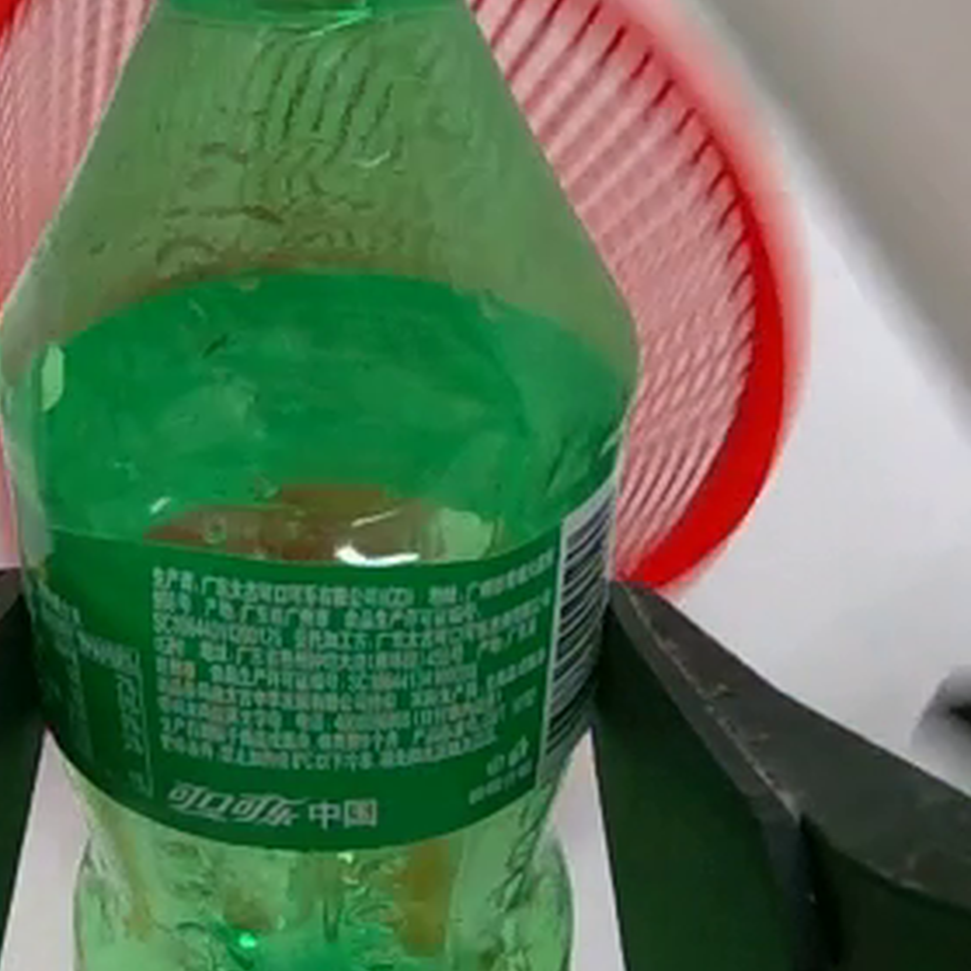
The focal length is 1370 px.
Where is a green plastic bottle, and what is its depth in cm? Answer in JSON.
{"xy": [311, 353], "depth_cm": 10.6}
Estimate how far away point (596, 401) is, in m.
0.11
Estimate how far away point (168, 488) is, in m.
0.11
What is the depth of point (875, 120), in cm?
77.3
